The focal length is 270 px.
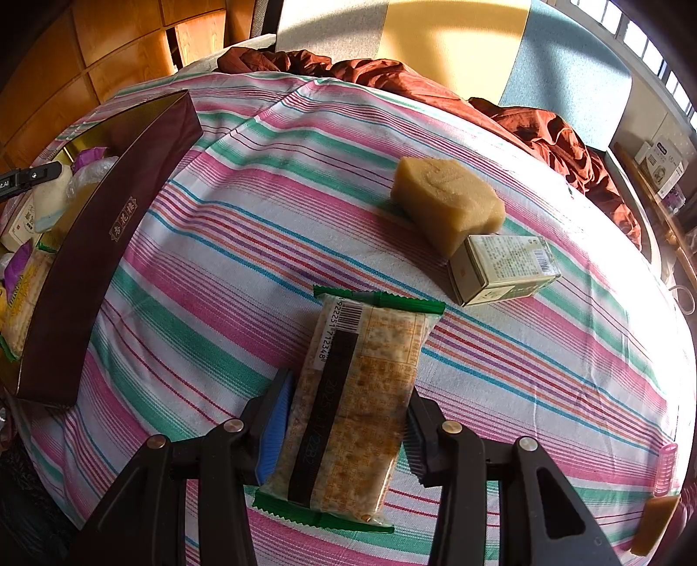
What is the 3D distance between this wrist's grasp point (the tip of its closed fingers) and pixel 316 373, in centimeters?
2.8

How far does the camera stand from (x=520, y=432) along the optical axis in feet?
0.384

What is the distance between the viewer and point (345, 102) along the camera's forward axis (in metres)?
0.228

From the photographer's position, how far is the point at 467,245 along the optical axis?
129 mm

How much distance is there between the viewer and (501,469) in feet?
0.199

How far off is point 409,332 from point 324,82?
326 millimetres

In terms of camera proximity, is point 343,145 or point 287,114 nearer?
point 343,145

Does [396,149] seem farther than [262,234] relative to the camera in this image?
Yes

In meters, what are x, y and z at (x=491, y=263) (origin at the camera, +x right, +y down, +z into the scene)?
(0.077, -0.021, 0.123)

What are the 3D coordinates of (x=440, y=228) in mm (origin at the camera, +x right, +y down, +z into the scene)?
(56, -43, 142)

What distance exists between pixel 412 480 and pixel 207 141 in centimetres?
30.0

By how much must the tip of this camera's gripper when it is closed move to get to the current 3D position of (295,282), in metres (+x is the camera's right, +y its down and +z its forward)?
(-0.027, -0.048, 0.013)

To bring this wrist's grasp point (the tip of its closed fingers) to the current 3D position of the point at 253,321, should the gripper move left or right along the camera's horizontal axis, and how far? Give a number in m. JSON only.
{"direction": "left", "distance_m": 0.047}

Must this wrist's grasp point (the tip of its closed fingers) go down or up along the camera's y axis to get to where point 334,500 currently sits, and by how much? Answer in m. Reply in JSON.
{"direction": "down", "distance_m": 0.038}

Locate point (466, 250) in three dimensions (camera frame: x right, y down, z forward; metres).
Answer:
(0.066, -0.029, 0.130)

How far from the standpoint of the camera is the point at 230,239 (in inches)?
5.86

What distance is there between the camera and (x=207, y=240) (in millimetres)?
148

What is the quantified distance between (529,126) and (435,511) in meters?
0.507

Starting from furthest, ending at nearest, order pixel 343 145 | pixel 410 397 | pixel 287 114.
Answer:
1. pixel 287 114
2. pixel 343 145
3. pixel 410 397

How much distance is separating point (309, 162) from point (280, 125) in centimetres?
8.6

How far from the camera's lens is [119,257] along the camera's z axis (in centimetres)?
13.9

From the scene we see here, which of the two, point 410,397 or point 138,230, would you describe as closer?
point 410,397

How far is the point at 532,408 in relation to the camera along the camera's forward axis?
0.123 metres

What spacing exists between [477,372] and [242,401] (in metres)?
0.123

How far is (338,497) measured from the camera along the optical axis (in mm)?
82

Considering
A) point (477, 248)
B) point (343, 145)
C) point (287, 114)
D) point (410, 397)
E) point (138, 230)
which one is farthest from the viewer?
point (287, 114)

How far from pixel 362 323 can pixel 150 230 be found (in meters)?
0.166
